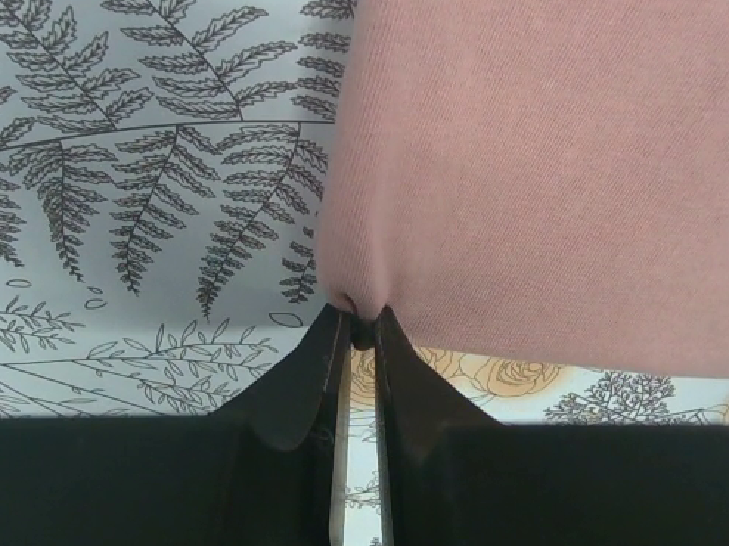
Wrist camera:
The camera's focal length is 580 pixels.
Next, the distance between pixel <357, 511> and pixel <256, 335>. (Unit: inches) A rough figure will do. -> Close to 4 inches.
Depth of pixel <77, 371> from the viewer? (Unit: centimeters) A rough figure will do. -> It's roughly 15 centimeters from the lens.
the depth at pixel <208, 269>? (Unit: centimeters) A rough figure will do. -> Somewhere near 14 centimeters.
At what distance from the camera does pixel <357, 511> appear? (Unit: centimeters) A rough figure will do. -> Close to 22 centimeters.
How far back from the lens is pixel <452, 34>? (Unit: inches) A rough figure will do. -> Looks like 4 inches.
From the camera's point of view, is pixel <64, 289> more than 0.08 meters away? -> Yes
